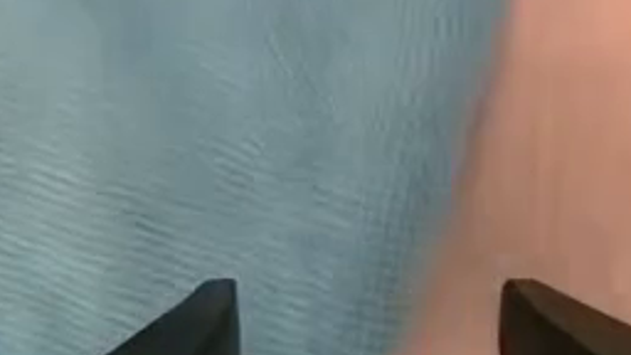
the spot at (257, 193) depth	13.5 centimetres
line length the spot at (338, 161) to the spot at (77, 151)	4.7 centimetres
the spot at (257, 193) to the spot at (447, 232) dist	3.2 centimetres
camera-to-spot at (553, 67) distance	12.8 centimetres
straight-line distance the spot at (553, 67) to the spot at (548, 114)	0.7 centimetres
